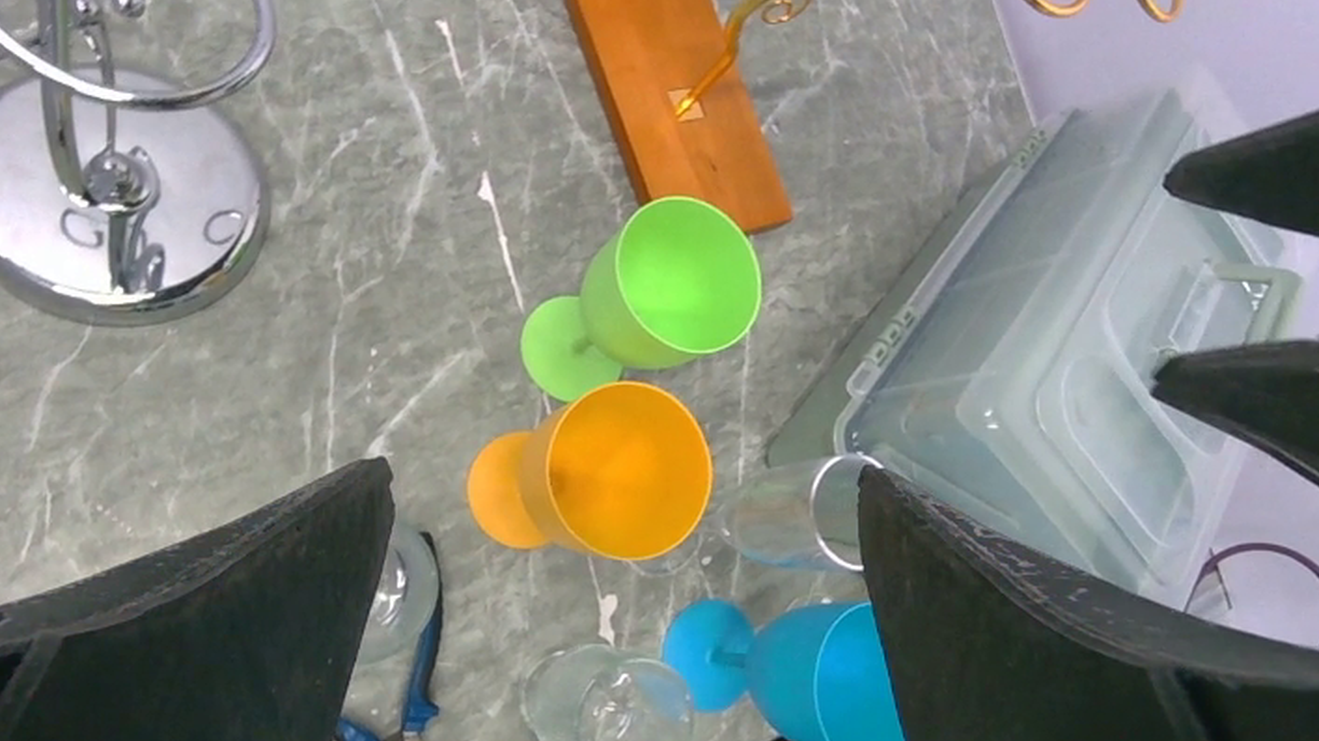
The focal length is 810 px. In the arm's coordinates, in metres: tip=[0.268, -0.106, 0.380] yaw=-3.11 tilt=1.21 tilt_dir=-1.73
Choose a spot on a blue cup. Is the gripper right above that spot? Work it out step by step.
Blue cup: pixel (806, 669)
Where the gripper would land: (361, 565)
Gap right in the image ≈ 0.200 m
Gap up in the image ≈ -0.049 m
Image right, in the arm's axes = (cos(yaw), sin(yaw)) = (cos(-3.11), sin(-3.11)) = (-1.000, -0.032)
Image up, in the arm's axes = (-sin(yaw), cos(yaw)) = (0.032, -1.000)
Move = gap right × image right + gap up × image up = 0.200 × (-1.000, -0.032) + (-0.049) × (0.032, -1.000) = (-0.202, 0.043) m
Target = tip + move = (0.268, -0.106) + (-0.202, 0.043) = (0.066, -0.063) m
Distance to move = √((-0.202)² + 0.043²) = 0.207 m
Lined up (within 0.02 m)? 0.207 ≥ 0.02, so no
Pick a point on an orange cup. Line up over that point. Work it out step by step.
Orange cup: pixel (594, 484)
Where the gripper would land: (361, 565)
Gap right in the image ≈ 0.109 m
Gap up in the image ≈ 0.046 m
Image right, in the arm's axes = (cos(yaw), sin(yaw)) = (cos(-3.11), sin(-3.11)) = (-1.000, -0.032)
Image up, in the arm's axes = (-sin(yaw), cos(yaw)) = (0.032, -1.000)
Move = gap right × image right + gap up × image up = 0.109 × (-1.000, -0.032) + 0.046 × (0.032, -1.000) = (-0.108, -0.049) m
Target = tip + move = (0.268, -0.106) + (-0.108, -0.049) = (0.160, -0.155) m
Distance to move = √((-0.108)² + (-0.049)²) = 0.119 m
Already lined up (within 0.02 m)? 0.119 ≥ 0.02, so no
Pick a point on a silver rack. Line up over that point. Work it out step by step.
Silver rack: pixel (114, 236)
Where the gripper would land: (361, 565)
Gap right in the image ≈ -0.147 m
Gap up in the image ≈ 0.166 m
Image right, in the arm's axes = (cos(yaw), sin(yaw)) = (cos(-3.11), sin(-3.11)) = (-1.000, -0.032)
Image up, in the arm's axes = (-sin(yaw), cos(yaw)) = (0.032, -1.000)
Move = gap right × image right + gap up × image up = -0.147 × (-1.000, -0.032) + 0.166 × (0.032, -1.000) = (0.152, -0.161) m
Target = tip + move = (0.268, -0.106) + (0.152, -0.161) = (0.420, -0.267) m
Distance to move = √(0.152² + (-0.161)²) = 0.221 m
Already lined up (within 0.02 m)? 0.221 ≥ 0.02, so no
